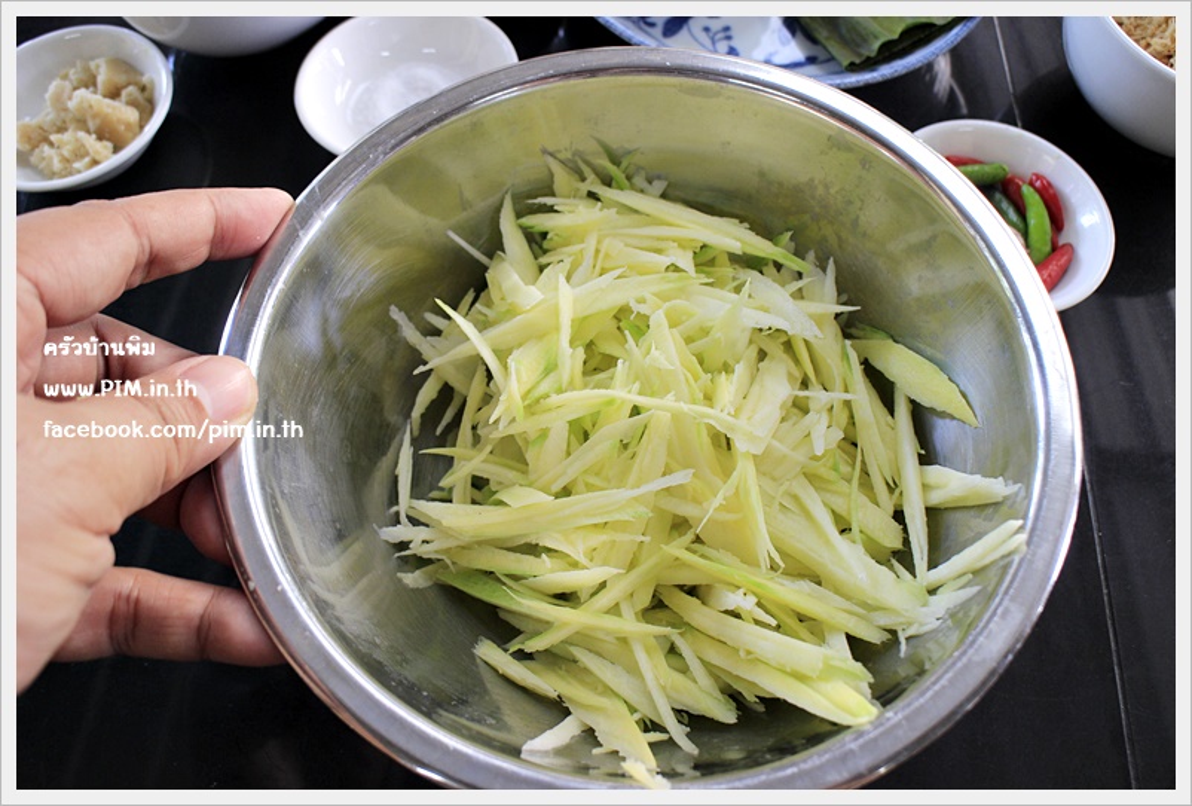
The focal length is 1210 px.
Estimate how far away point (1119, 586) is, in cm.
39.1
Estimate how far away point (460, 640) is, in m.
0.349
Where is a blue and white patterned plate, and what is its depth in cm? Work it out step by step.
Position in the image: (773, 43)
Opposite edges: (601, 20), (963, 37)
Size in the image = sqrt((963 - 601)**2 + (37 - 20)**2) = 362 px
Real size ~ 13.9 cm
Distance from the camera = focal length * real size / size in the image = 1210 * 13.9 / 362 = 46.5 cm
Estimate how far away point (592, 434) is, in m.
0.346
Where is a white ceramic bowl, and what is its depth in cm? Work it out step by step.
Position in the image: (390, 70)
Opposite edges: (295, 106), (500, 28)
Size in the image = sqrt((500 - 295)**2 + (106 - 28)**2) = 219 px
Real size ~ 8.3 cm
Distance from the camera = focal length * real size / size in the image = 1210 * 8.3 / 219 = 45.9 cm
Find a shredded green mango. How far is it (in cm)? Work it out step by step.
Position in the image: (678, 472)
Opposite edges: (464, 244), (879, 708)
Size in the image = sqrt((879 - 464)**2 + (708 - 244)**2) = 623 px
Real size ~ 17.8 cm
Distance from the camera = focal length * real size / size in the image = 1210 * 17.8 / 623 = 34.6 cm
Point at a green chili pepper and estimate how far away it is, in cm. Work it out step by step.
Position in the image: (1036, 225)
Opposite edges: (1029, 185), (1041, 262)
Size in the image = sqrt((1041 - 1029)**2 + (262 - 185)**2) = 78 px
Real size ~ 2.7 cm
Distance from the camera = focal length * real size / size in the image = 1210 * 2.7 / 78 = 41.9 cm
